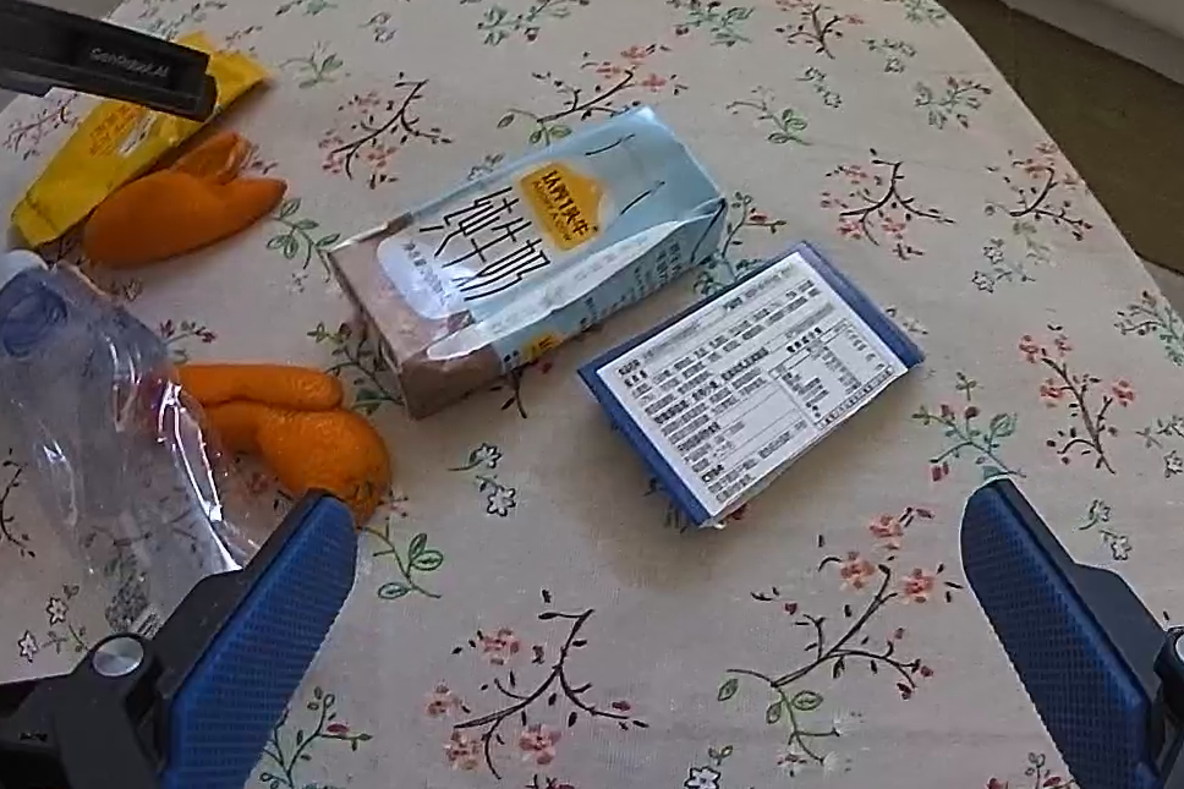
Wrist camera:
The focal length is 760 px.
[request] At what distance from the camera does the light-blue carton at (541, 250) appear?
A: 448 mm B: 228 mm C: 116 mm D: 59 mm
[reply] B: 228 mm
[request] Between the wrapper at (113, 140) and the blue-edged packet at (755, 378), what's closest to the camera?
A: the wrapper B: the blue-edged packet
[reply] B: the blue-edged packet
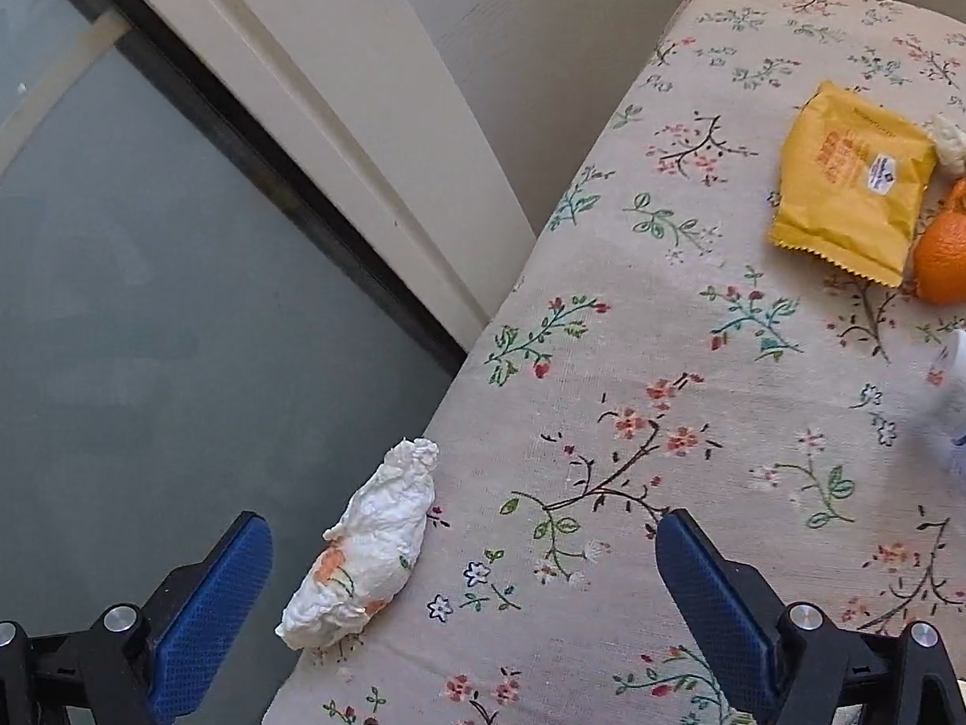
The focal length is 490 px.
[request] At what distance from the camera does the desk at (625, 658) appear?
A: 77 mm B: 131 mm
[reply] B: 131 mm
